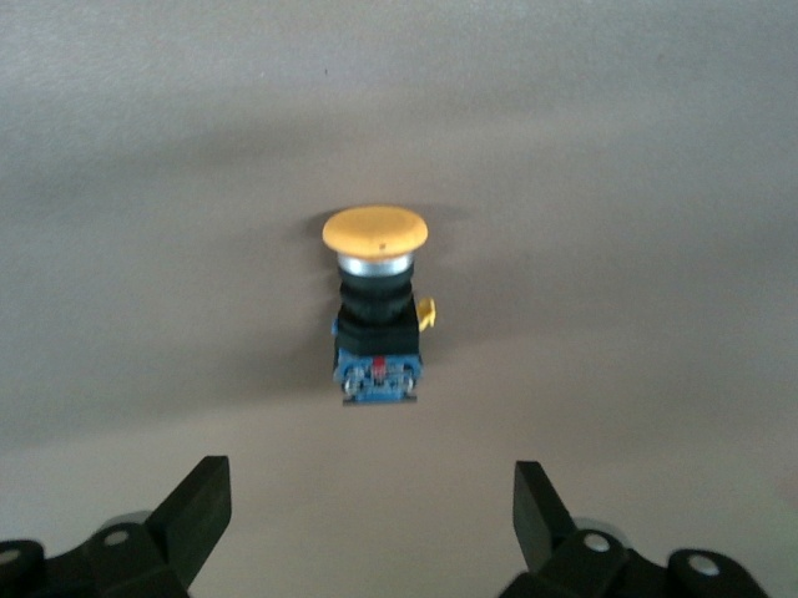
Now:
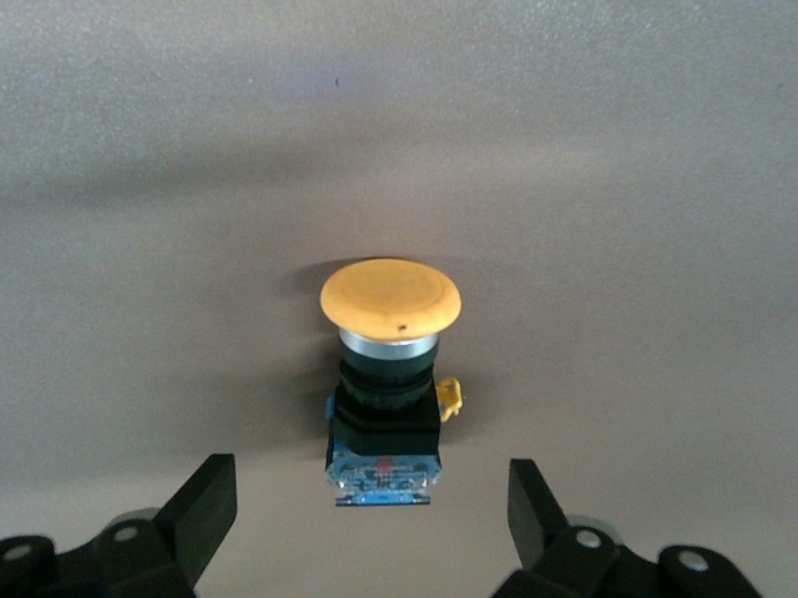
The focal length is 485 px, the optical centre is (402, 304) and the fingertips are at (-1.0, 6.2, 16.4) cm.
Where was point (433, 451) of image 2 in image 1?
[415, 351]
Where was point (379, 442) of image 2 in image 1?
[373, 345]
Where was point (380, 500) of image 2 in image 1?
[377, 398]
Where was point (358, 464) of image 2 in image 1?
[358, 364]
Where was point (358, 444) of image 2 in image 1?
[357, 347]
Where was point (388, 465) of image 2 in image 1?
[381, 365]
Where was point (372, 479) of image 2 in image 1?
[369, 379]
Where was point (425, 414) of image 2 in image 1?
[407, 322]
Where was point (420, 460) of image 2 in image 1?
[406, 360]
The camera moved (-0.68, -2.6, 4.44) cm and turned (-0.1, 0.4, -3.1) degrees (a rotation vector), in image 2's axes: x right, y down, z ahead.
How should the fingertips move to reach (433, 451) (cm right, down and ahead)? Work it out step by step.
In image 1: (415, 351)
Lens distortion: small
With the camera's turn undone = (415, 351) rotated by (0.1, -0.4, 3.1) degrees = (409, 351)
Disparity in y = 351 - 451 = -100 px
Pixels from centre = 351 - 304 = 47 px
Depth = (focal length · move down - pixels from centre · move ahead) / disparity = (485 · (-2.6) - 47 · 4.44) / (-100) = (-1261 - 208.68) / (-100) = -1469.68 / (-100) = 14.7 cm
Right of the camera = (x - centre x) · depth / focal length = (433 - 402) · 14.7 / 485 = 0.9 cm
Down from the camera = (y - centre y) · depth / focal length = (451 - 304) · 14.7 / 485 = 4.5 cm
Offset = (right, down, depth) - fingertips = (0.9, 4.5, 14.7) - (-1.0, 6.2, 16.4) = (1.9, -1.7, -1.7) cm
Between the fingers? no
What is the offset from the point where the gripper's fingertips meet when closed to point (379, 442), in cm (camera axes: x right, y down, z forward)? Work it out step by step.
In image 1: (373, 345)
Lens distortion: small
With the camera's turn undone = (373, 345) rotated by (0.1, -0.4, 3.1) degrees = (367, 342)
Disparity in y = 342 - 442 = -100 px
Pixels from centre = 342 - 304 = 38 px
Depth = (focal length · move down - pixels from centre · move ahead) / disparity = (485 · (-2.6) - 38 · 4.44) / (-100) = (-1261 - 168.72) / (-100) = -1429.72 / (-100) = 14.3 cm
Right of the camera = (x - centre x) · depth / focal length = (379 - 402) · 14.3 / 485 = -0.7 cm
Down from the camera = (y - centre y) · depth / focal length = (442 - 304) · 14.3 / 485 = 4.1 cm
Offset = (right, down, depth) - fingertips = (-0.7, 4.1, 14.3) - (-1.0, 6.2, 16.4) = (0.3, -2.1, -2.1) cm
Between the fingers? no
